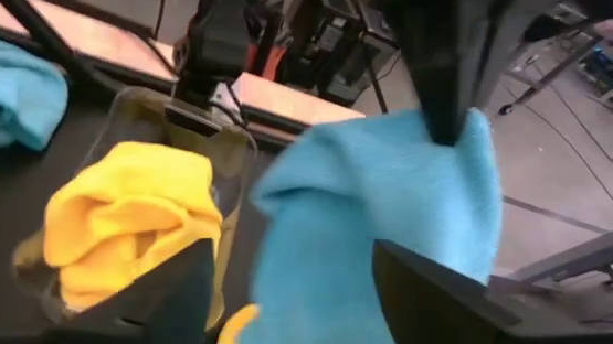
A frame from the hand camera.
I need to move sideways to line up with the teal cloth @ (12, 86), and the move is 11 inches left.
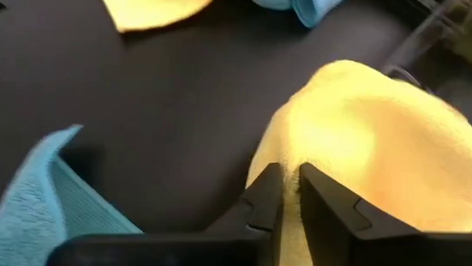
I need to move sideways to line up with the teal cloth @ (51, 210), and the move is 5 inches left.
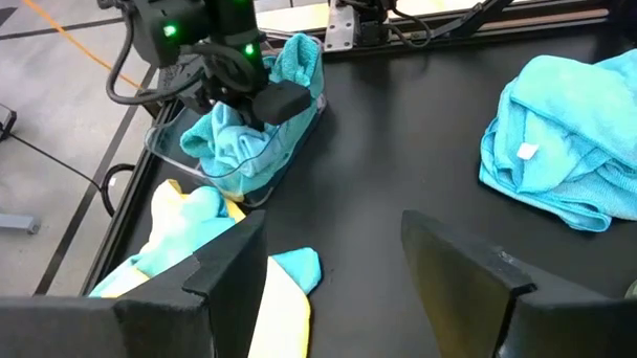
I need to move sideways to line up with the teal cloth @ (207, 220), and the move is 5 inches left.
